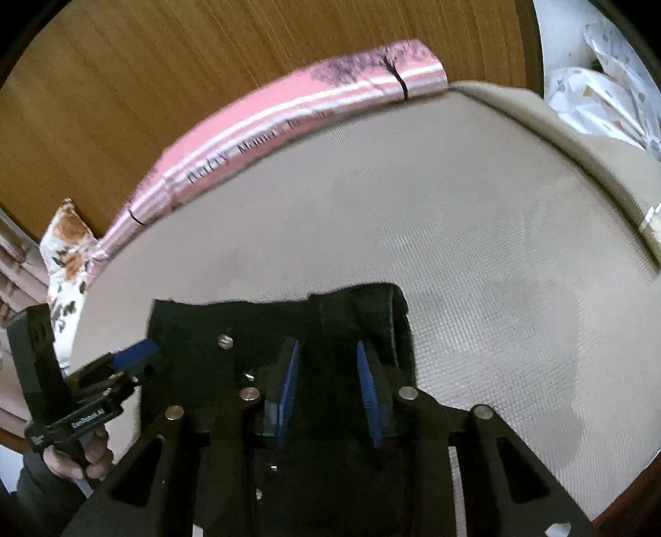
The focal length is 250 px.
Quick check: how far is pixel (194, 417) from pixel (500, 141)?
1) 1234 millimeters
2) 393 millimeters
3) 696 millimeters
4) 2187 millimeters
2) 393 millimeters
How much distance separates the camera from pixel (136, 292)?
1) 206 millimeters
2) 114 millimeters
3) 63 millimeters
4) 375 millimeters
4) 375 millimeters
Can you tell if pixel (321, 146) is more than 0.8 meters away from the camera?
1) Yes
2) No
2) No
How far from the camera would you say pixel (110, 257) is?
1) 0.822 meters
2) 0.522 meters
2) 0.522 meters
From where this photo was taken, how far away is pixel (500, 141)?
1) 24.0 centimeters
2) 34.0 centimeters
1) 24.0 centimeters
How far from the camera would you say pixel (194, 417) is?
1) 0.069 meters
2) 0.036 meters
1) 0.069 meters
